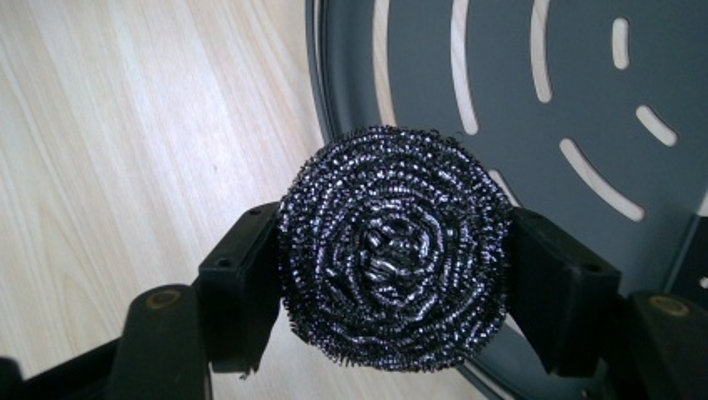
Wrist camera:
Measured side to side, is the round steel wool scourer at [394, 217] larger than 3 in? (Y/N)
N.

